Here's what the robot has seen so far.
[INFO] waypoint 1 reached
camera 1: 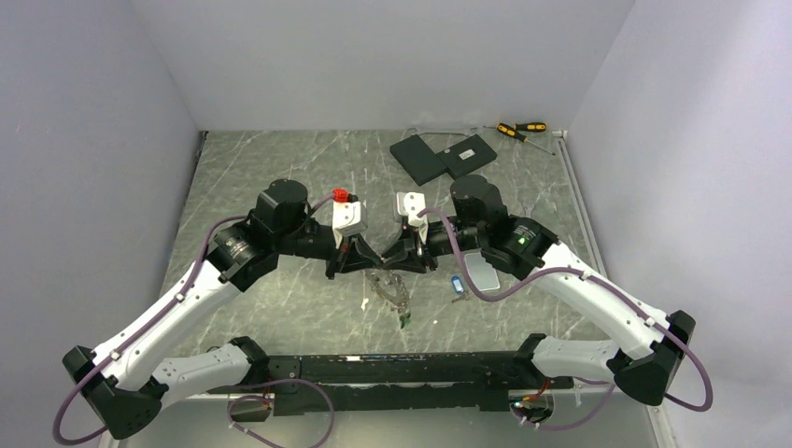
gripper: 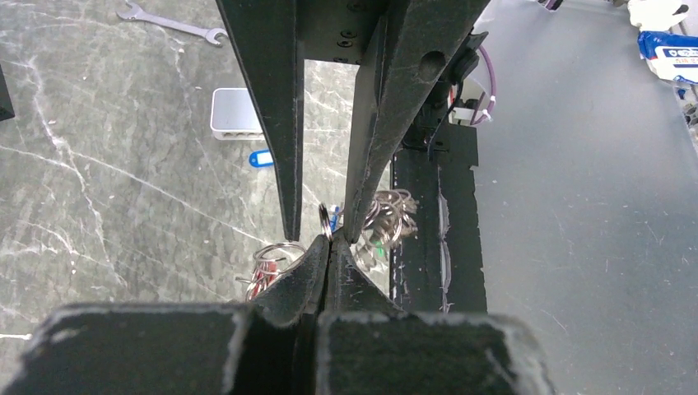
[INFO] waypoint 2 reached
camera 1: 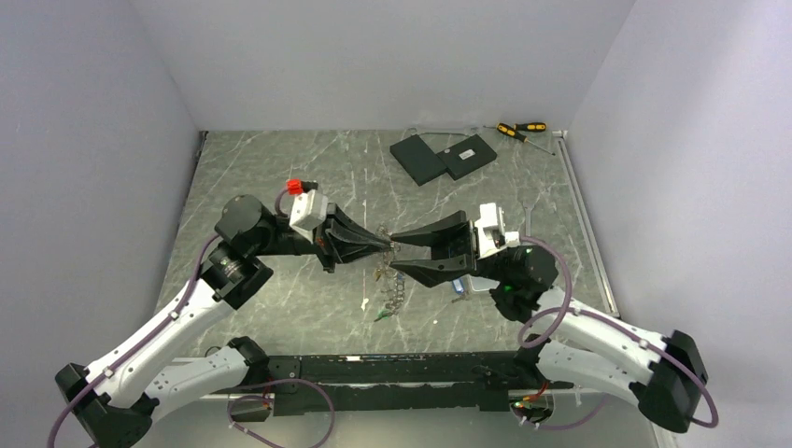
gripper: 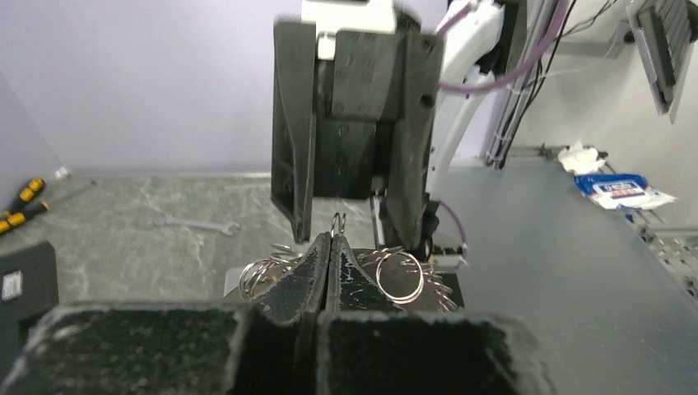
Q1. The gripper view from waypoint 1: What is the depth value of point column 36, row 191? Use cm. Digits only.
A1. 42.3

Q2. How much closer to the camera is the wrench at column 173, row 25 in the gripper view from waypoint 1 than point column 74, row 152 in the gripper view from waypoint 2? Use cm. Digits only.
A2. 26.2

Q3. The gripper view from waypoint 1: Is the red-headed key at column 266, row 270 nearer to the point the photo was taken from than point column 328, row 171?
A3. Yes

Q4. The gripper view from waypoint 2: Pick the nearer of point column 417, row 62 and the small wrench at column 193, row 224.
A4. point column 417, row 62

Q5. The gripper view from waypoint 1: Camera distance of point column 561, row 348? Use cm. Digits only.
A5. 42.5

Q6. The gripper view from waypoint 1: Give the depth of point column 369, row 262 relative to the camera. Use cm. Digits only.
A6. 43.7

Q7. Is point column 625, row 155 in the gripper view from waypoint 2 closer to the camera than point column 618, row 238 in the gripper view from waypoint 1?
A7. No

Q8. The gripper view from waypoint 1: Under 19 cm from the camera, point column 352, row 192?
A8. Yes

